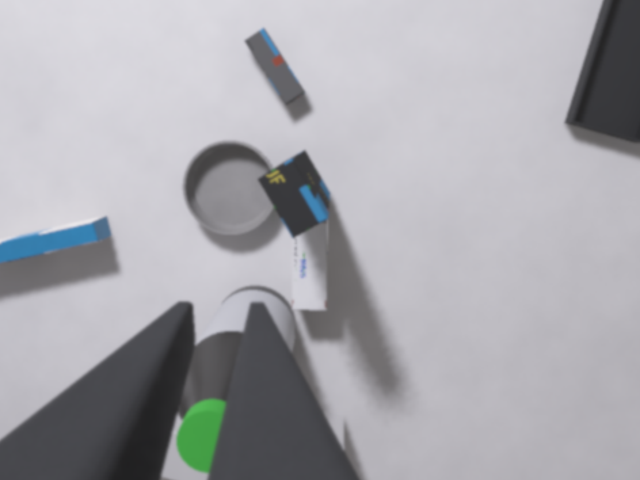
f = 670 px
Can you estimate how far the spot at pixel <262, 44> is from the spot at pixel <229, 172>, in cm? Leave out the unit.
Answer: 9.4
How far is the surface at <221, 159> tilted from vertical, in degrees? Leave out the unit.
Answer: 90
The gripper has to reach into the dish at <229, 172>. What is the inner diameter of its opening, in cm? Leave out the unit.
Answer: 6.3
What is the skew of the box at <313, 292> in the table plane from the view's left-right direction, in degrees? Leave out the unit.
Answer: 89
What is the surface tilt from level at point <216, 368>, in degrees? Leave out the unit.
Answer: 65
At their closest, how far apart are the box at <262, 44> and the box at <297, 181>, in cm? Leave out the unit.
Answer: 3.4
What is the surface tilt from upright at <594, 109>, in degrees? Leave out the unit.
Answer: 90
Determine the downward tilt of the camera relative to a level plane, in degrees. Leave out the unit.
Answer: 80
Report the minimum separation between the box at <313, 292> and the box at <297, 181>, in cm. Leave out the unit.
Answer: 0.6
